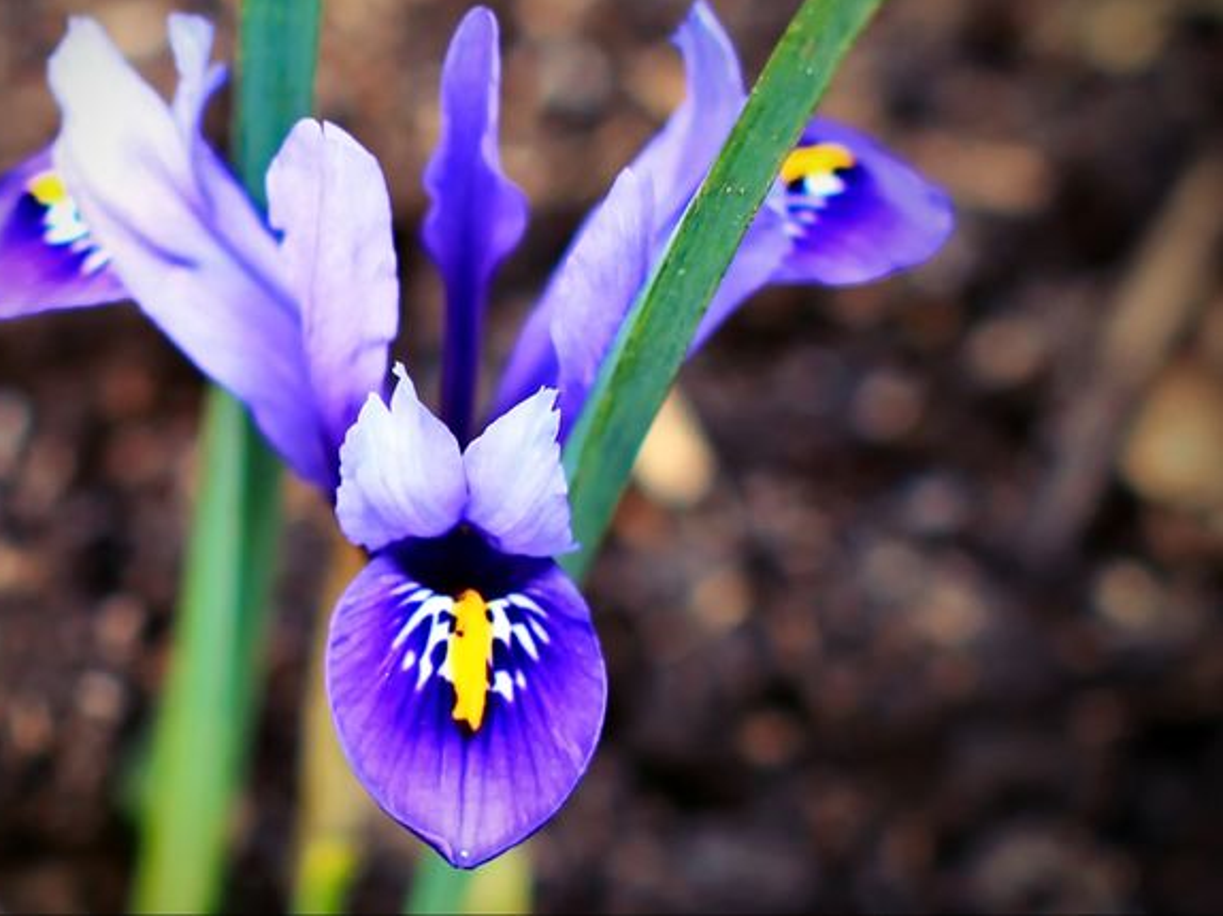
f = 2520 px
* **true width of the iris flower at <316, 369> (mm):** 57
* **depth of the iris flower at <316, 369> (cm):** 17
